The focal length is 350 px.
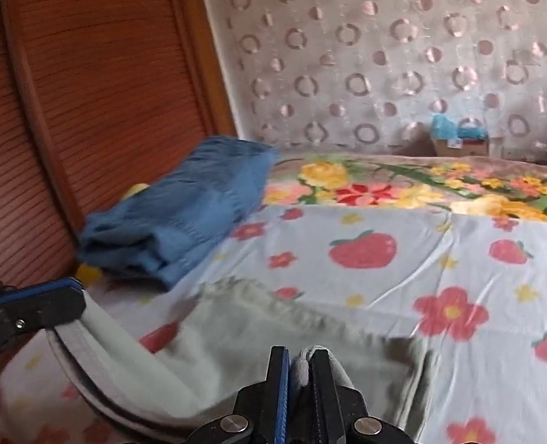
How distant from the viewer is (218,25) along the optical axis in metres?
2.09

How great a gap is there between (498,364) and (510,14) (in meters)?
1.99

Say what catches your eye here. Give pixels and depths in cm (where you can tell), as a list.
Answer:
- jeans [189,222]: 40.0 cm
- pants [306,340]

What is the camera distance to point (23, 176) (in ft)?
2.47

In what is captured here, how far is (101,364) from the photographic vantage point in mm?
155

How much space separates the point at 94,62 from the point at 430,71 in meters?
1.69

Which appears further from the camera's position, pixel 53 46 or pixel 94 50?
pixel 94 50

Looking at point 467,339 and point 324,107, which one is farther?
point 324,107

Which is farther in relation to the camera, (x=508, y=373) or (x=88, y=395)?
(x=508, y=373)

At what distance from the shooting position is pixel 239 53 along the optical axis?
7.050 ft

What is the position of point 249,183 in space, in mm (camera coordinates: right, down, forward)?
(-34, -54, 479)

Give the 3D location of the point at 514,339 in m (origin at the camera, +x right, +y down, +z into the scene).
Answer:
(0.198, 0.090, 0.219)

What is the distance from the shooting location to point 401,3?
156.9 cm

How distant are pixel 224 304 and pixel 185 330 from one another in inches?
1.84

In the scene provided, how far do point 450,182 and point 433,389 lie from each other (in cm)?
108.9

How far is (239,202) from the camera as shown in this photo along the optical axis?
457 millimetres

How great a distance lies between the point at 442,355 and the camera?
23.1 centimetres

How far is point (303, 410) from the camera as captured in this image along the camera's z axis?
4.01 inches
